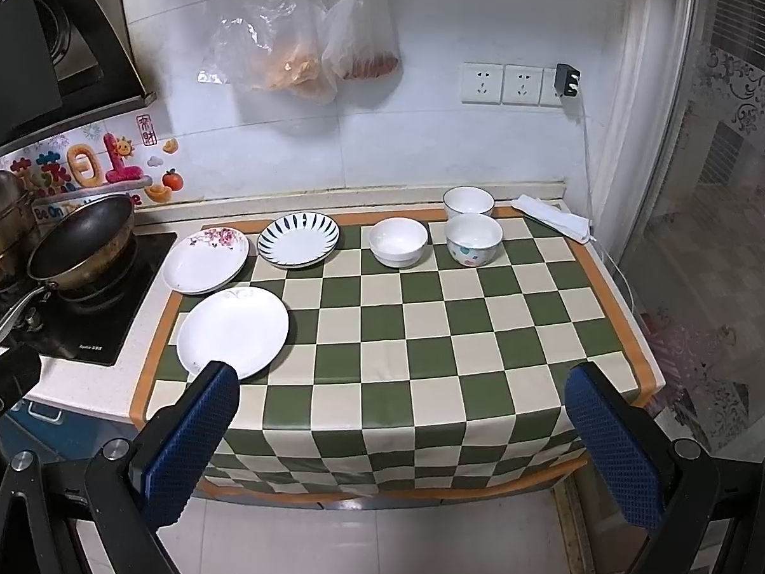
**Question:** I'm curious how wide the white bowl seen at (398,240) is. (Unit: inches) Digits only.
**Answer:** 4.5

**Question:** Give me the range from the camera to the large bowl seen at (462,200). (Unit: inches) Digits only.
**Answer:** 34.3

**Question:** What's the distance to the white bowl seen at (398,240) from the camera position? (Unit: inches) Digits only.
**Answer:** 31.0

**Question:** Between the wok seen at (88,240) and the white bowl seen at (398,240), how far is it? (Unit: inches) Digits only.
**Answer:** 30.6

**Question:** Could you estimate how far the wok seen at (88,240) is from the camera? (Unit: inches) Digits only.
**Answer:** 29.2

